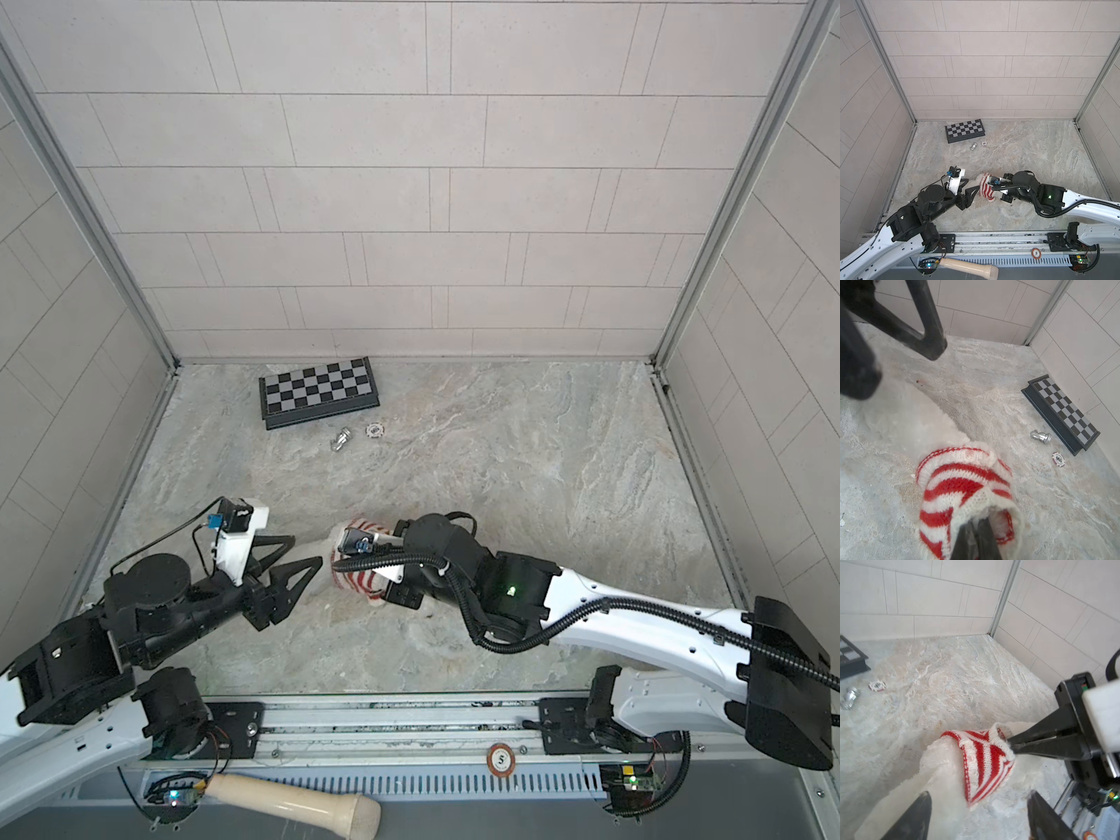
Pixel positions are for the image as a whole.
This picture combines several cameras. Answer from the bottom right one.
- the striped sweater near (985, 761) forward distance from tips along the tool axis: 2.2 inches
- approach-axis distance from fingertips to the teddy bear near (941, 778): 1.8 inches
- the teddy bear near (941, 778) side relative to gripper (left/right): left
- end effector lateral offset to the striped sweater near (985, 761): right 0.3 inches
